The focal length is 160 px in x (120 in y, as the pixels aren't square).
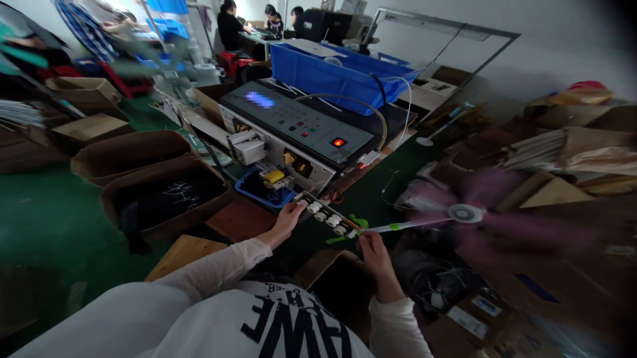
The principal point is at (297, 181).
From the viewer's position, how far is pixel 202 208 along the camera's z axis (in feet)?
3.238

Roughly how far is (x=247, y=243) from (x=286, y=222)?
0.100m

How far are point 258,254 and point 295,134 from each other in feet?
1.181

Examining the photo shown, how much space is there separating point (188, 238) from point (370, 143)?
0.948 meters

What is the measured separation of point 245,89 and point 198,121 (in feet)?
0.708

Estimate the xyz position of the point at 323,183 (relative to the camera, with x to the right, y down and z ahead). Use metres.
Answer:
(0.064, 0.008, 0.388)

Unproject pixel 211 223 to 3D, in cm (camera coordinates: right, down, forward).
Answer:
(-41.9, 27.3, 75.5)

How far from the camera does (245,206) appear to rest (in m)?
0.874

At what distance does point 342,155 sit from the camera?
1.107 ft

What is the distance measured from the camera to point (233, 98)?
43.9 centimetres

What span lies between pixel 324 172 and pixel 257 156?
20.0 centimetres

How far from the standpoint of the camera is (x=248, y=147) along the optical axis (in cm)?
38.8

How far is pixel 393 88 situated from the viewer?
0.366 meters

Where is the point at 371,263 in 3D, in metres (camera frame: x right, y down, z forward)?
(0.160, 0.237, 0.337)

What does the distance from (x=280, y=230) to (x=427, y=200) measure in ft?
5.670

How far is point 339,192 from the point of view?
25.42 inches

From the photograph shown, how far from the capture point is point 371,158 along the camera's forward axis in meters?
0.787

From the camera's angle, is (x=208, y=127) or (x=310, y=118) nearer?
(x=310, y=118)

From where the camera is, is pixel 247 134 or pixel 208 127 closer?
pixel 247 134

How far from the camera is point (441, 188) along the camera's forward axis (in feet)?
5.413
